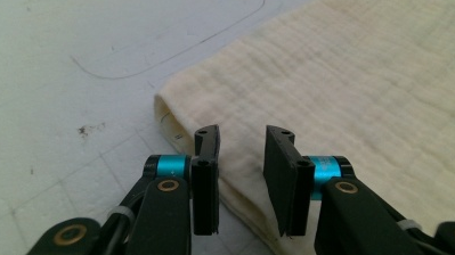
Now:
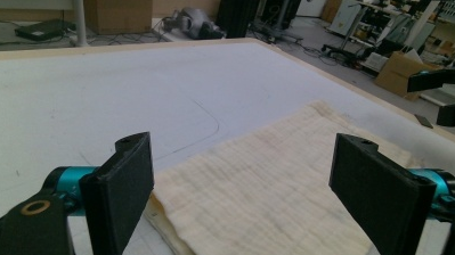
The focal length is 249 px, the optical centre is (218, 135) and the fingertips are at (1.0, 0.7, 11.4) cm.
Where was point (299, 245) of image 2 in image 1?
[405, 172]
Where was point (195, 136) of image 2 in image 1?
[231, 15]
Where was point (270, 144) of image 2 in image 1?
[350, 14]
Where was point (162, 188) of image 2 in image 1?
[184, 101]
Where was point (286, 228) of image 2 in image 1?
[384, 145]
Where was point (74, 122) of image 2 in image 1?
[59, 14]
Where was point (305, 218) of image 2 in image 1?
[413, 127]
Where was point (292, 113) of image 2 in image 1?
out of view
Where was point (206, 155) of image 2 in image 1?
[251, 40]
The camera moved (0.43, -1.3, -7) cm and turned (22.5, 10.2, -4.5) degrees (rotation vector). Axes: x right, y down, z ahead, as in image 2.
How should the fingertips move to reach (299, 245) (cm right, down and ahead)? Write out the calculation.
In image 1: (405, 172)
Lens distortion: small
Without the rotation = (405, 172) rotated by (-22.5, -10.2, 4.5) degrees = (358, 287)
Disparity in x = 358 - 299 = 59 px
Pixels from centre = 358 - 218 = 140 px
Depth = (focal length * move right - pixels from centre * move ahead) / disparity = (249 * 0.43 - 140 * (-7)) / 59 = (107.07 - (-980)) / 59 = 1087.07 / 59 = 18.4 cm
Right of the camera: about 6.1 cm
Down from the camera: about 8.3 cm
From the fingertips = (right, down, depth) - fingertips = (6.1, 8.3, 18.4) - (1.0, 0.7, 11.4) = (5.1, 7.6, 7.0) cm
Would the fingertips close on that exact spot? no
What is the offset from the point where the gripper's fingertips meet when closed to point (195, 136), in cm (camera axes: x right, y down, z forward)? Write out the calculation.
In image 1: (231, 15)
Lens distortion: small
Without the rotation = (231, 15) rotated by (-22.5, -10.2, 4.5) degrees = (192, 120)
Disparity in y = 120 - 136 = -16 px
Pixels from centre = 120 - 135 = -15 px
Depth = (focal length * move down - pixels from centre * move ahead) / disparity = (249 * (-1.3) - (-15) * (-7)) / (-16) = (-323.7 - 105) / (-16) = -428.7 / (-16) = 26.8 cm
Right of the camera = (x - centre x) * depth / focal length = (195 - 218) * 26.8 / 249 = -2.5 cm
Down from the camera = (y - centre y) * depth / focal length = (136 - 135) * 26.8 / 249 = 0.1 cm
From the fingertips = (right, down, depth) - fingertips = (-2.5, 0.1, 26.8) - (1.0, 0.7, 11.4) = (-3.5, -0.6, 15.4) cm
Would the fingertips close on that exact spot? no
